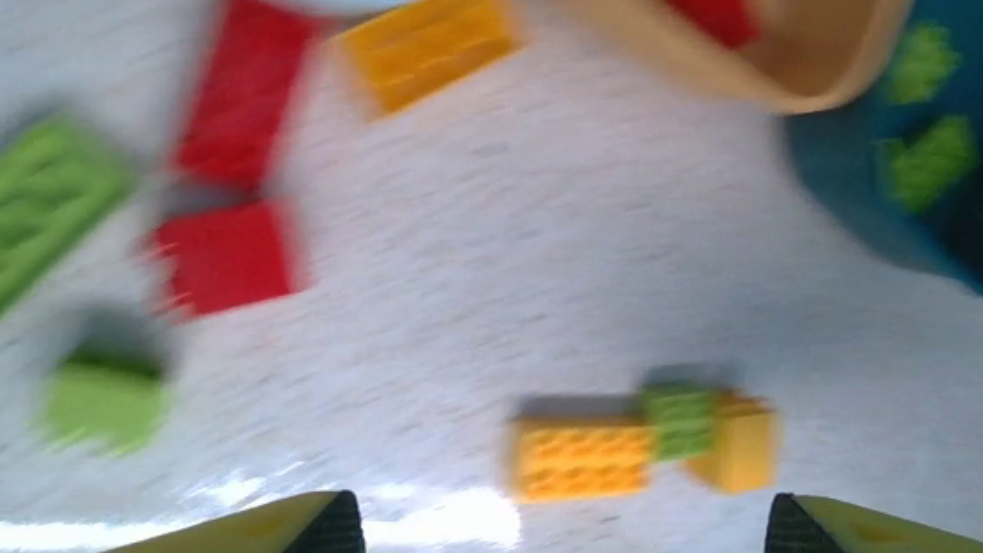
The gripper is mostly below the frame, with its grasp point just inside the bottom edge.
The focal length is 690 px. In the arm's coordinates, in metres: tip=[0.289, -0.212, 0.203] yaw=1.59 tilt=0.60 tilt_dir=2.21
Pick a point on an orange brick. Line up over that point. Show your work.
Orange brick: at (428, 37)
Going straight down, the gripper lands at: (321, 307)
Gap right in the picture ≈ 0.037 m
Gap up in the picture ≈ 0.098 m
Picture right, in the arm's axes = (cos(yaw), sin(yaw)) = (cos(1.59), sin(1.59)) = (-0.019, 1.000)
Picture up, in the arm's axes = (-sin(yaw), cos(yaw)) = (-1.000, -0.019)
Move = gap right × picture right + gap up × picture up = 0.037 × (-0.019, 1.000) + 0.098 × (-1.000, -0.019) = (-0.099, 0.035) m
New position = tip + move = (0.289, -0.212) + (-0.099, 0.035) = (0.190, -0.177) m
Distance to move = √((-0.099)² + 0.035²) = 0.105 m
Already lined up (within 0.02 m)? 0.105 ≥ 0.02, so no
